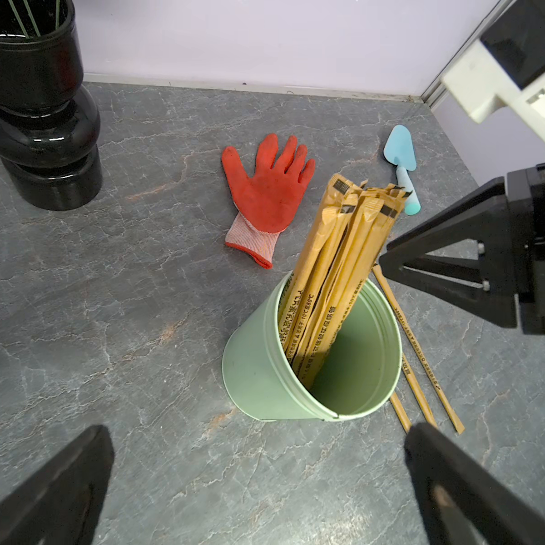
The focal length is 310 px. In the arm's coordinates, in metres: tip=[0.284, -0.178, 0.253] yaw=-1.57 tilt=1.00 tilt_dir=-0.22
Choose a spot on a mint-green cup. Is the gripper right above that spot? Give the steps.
Mint-green cup: at (365, 335)
Where the gripper would land: (174, 445)
Offset right in the picture ≈ 0.121 m
Offset up in the picture ≈ 0.069 m
Picture right, in the arm's axes = (cos(yaw), sin(yaw)) = (cos(-1.57), sin(-1.57)) = (0.001, -1.000)
Picture up, in the arm's axes = (-sin(yaw), cos(yaw)) = (1.000, 0.001)
Move = offset right × picture right + offset up × picture up = 0.121 × (0.001, -1.000) + 0.069 × (1.000, 0.001) = (0.069, -0.121) m
New position = tip + move = (0.284, -0.178) + (0.069, -0.121) = (0.353, -0.299) m
Length of the move = √(0.069² + (-0.121)²) = 0.139 m
Lined up (within 0.02 m)? 0.139 ≥ 0.02, so no
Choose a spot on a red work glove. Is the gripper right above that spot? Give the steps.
Red work glove: at (265, 195)
Where the gripper would land: (174, 445)
Offset right in the picture ≈ 0.092 m
Offset up in the picture ≈ 0.295 m
Picture right, in the arm's axes = (cos(yaw), sin(yaw)) = (cos(-1.57), sin(-1.57)) = (0.001, -1.000)
Picture up, in the arm's axes = (-sin(yaw), cos(yaw)) = (1.000, 0.001)
Move = offset right × picture right + offset up × picture up = 0.092 × (0.001, -1.000) + 0.295 × (1.000, 0.001) = (0.295, -0.092) m
New position = tip + move = (0.284, -0.178) + (0.295, -0.092) = (0.579, -0.270) m
Length of the move = √(0.295² + (-0.092)²) = 0.309 m
Lined up (within 0.02 m)? 0.309 ≥ 0.02, so no
